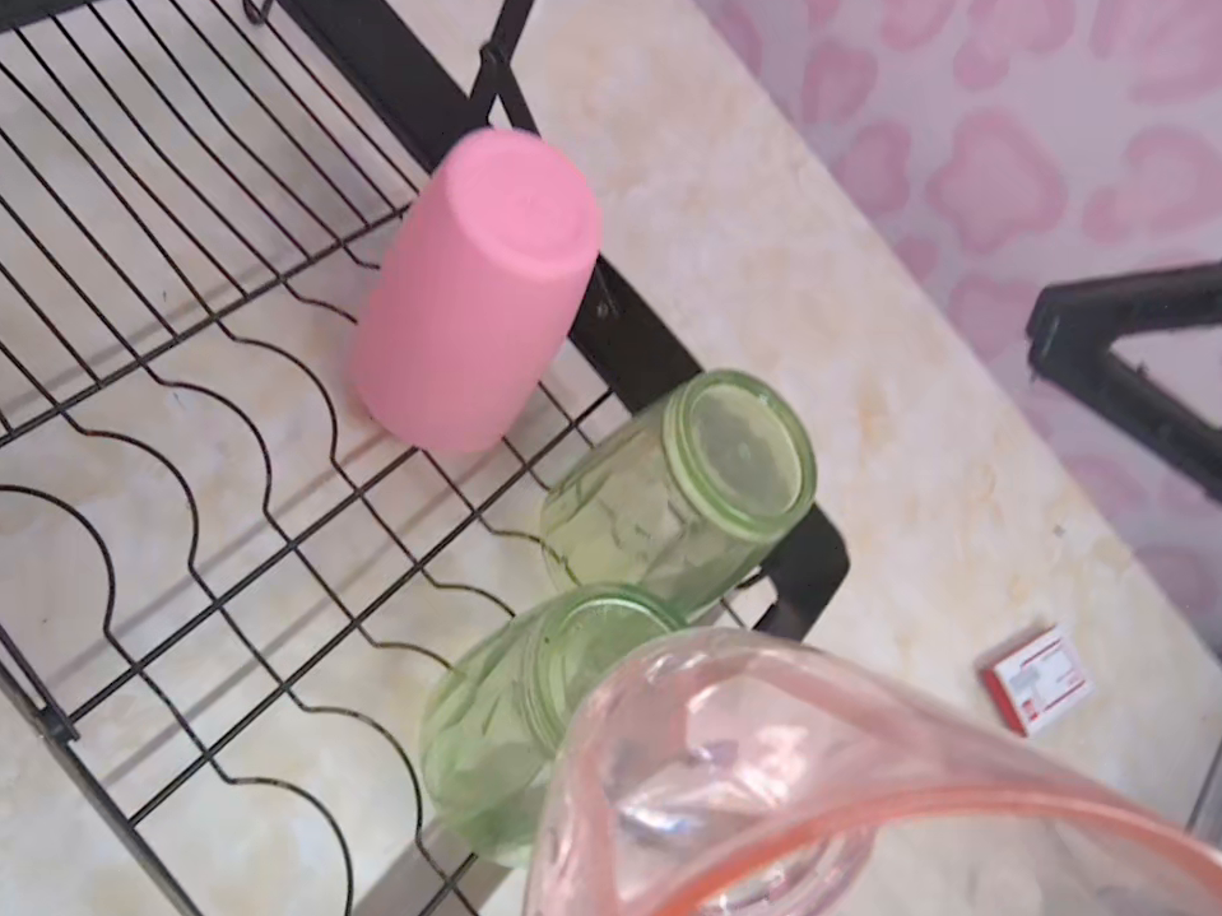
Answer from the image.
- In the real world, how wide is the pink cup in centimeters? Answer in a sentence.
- From the image, the width of the pink cup is estimated at 6.9 cm.
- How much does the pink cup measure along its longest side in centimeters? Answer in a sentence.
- From one end to the other, the pink cup is roughly 11.8 cm.
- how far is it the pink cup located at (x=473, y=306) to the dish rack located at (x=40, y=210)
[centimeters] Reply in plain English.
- Straight-line distance, the pink cup located at (x=473, y=306) to the dish rack located at (x=40, y=210): 19.9 cm.
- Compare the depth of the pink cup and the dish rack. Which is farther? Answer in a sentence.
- Of the pink cup and the dish rack, the more distant from the viewpoint is the dish rack.
